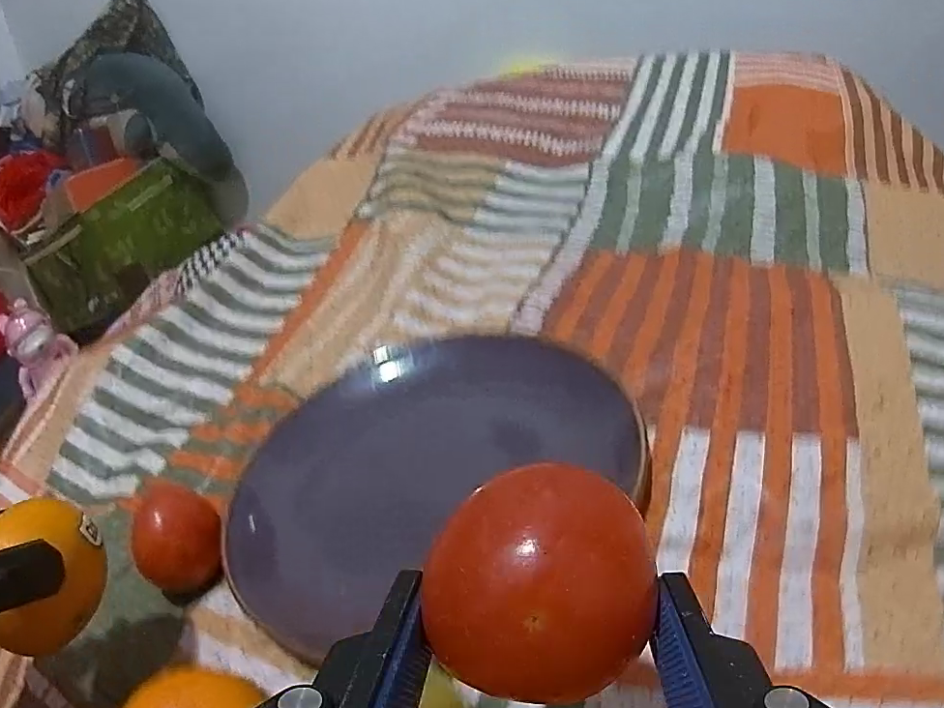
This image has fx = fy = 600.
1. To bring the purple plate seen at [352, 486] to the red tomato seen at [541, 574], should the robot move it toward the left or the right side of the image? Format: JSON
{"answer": "right"}
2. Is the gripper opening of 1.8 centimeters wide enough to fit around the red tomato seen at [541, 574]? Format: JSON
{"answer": false}
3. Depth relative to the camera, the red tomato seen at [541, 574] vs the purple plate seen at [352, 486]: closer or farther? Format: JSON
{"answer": "closer"}
